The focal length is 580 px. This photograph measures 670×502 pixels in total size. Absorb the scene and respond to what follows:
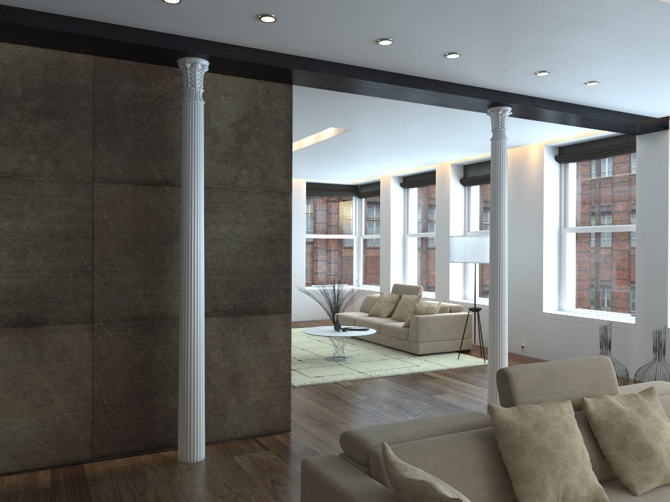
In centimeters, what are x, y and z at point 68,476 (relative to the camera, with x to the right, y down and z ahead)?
(-179, 151, 390)

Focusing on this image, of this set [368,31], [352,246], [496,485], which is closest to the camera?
[496,485]

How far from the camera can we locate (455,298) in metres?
9.95

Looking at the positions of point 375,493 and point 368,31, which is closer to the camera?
point 375,493

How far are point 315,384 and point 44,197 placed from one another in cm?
364

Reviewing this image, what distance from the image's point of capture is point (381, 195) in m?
11.8

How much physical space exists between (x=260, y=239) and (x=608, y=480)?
296cm

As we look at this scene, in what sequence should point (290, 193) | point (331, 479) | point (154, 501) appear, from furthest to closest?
1. point (290, 193)
2. point (154, 501)
3. point (331, 479)

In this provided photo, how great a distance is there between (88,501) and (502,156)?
4.41 metres

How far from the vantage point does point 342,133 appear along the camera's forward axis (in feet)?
24.0

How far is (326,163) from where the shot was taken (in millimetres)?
9903

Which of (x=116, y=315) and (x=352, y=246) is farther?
(x=352, y=246)

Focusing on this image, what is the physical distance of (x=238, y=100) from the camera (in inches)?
182

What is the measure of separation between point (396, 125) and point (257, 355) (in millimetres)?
3441

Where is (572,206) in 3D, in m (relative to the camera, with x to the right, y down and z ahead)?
(3.31, -0.63, 8.09)

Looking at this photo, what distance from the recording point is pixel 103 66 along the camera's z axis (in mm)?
4159

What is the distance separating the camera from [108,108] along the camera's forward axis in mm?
4174

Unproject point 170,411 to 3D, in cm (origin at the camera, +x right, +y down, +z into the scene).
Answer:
(-124, 121, 439)

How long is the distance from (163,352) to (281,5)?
2.59m

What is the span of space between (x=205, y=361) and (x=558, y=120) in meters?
4.31

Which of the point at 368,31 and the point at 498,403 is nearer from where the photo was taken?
the point at 368,31

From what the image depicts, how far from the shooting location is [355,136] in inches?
295

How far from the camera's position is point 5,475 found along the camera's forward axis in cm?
390
